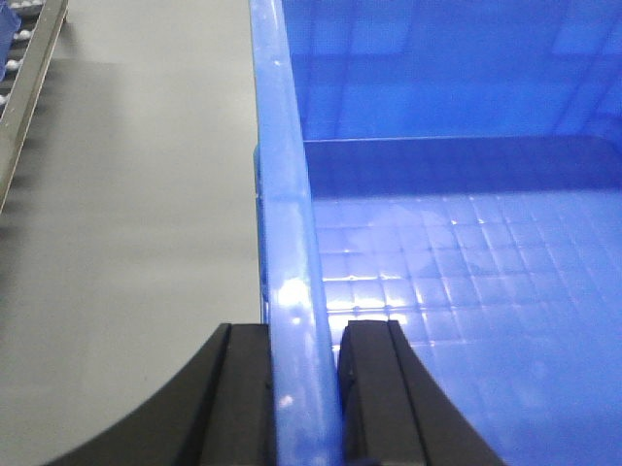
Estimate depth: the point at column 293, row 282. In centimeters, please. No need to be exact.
around 10 centimetres
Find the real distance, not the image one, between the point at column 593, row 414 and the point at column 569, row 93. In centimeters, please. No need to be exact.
around 23 centimetres
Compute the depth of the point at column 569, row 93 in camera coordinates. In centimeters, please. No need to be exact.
around 37 centimetres
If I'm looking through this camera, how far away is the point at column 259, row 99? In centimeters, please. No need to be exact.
around 17 centimetres
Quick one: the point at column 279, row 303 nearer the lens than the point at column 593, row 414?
yes
